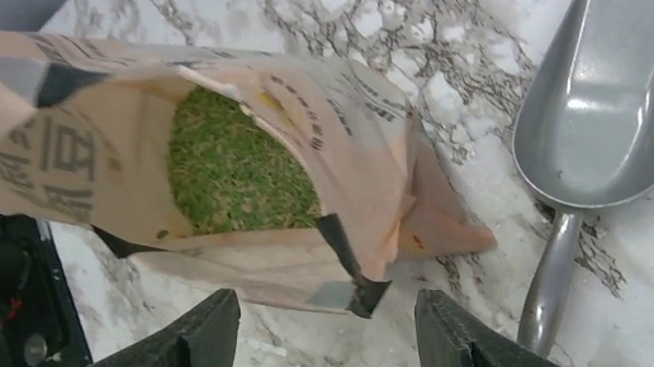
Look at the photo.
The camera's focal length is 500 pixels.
- sideways offset of the silver metal scoop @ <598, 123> from fingertips: 16 cm to the right
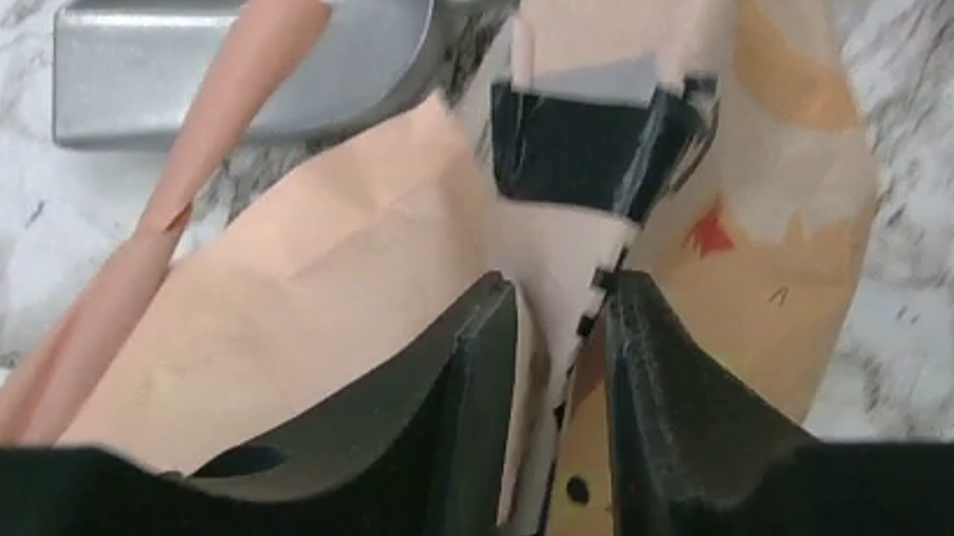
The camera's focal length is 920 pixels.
- sideways offset of the paper bag @ <679, 129> from fingertips: 2 cm to the right
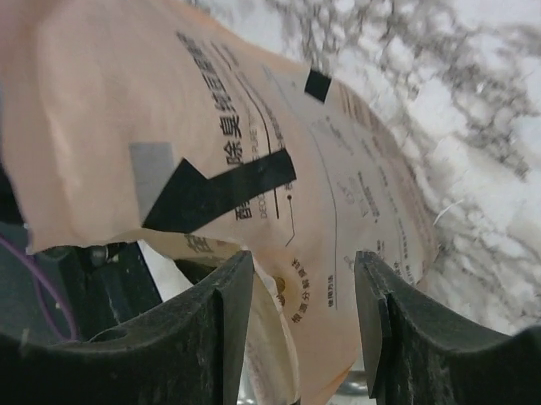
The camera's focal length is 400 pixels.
- sideways offset of the tan paper bag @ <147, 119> from fingertips: 6 cm to the left
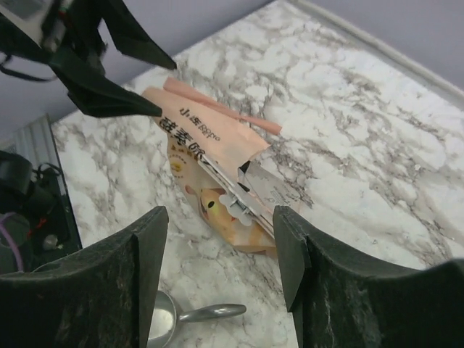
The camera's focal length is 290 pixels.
- sideways offset of the silver scoop from fingertips: 9 cm to the left
